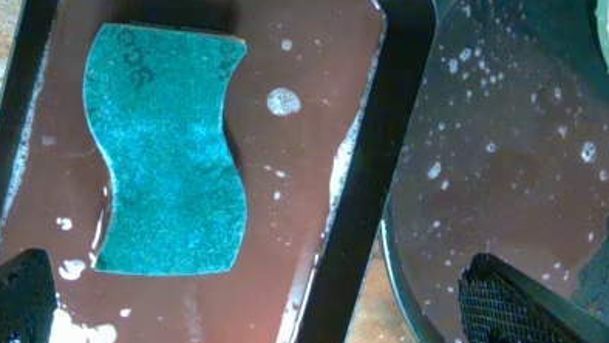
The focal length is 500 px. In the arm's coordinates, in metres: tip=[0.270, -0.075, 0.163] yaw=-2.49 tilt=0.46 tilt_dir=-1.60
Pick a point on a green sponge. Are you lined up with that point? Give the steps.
Green sponge: at (166, 150)
Going straight down, the gripper lands at: (161, 144)
Error right in the picture ≈ 0.002 m
Error up in the picture ≈ -0.003 m
Picture right, in the arm's axes = (cos(yaw), sin(yaw)) = (cos(-2.49), sin(-2.49)) = (-0.795, -0.606)
Picture up, in the arm's axes = (-sin(yaw), cos(yaw)) = (0.606, -0.795)
Move = error right * picture right + error up * picture up = 0.002 * (-0.795, -0.606) + (-0.003) * (0.606, -0.795) = (-0.003, 0.001) m
Target = tip + move = (0.270, -0.075) + (-0.003, 0.001) = (0.267, -0.074) m
Distance to move = sqrt((-0.003)^2 + 0.001^2) = 0.003 m
Lined up (within 0.02 m)? 0.003 < 0.02, so yes
